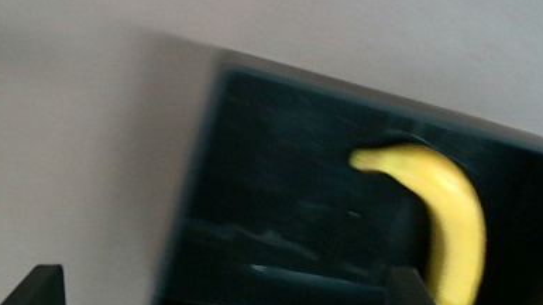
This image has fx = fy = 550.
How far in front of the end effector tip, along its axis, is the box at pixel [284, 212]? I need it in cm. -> 29.2 centimeters
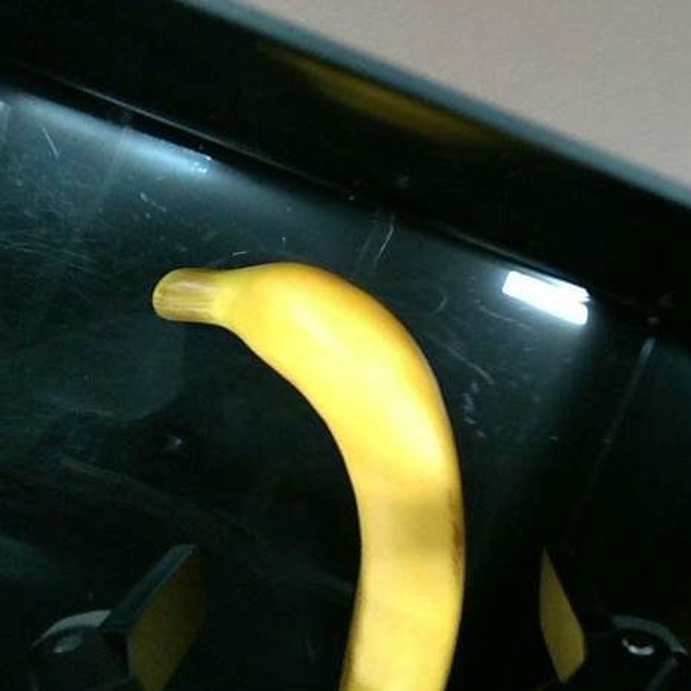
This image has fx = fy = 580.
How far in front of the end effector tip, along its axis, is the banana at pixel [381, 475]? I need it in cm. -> 0.6 centimeters
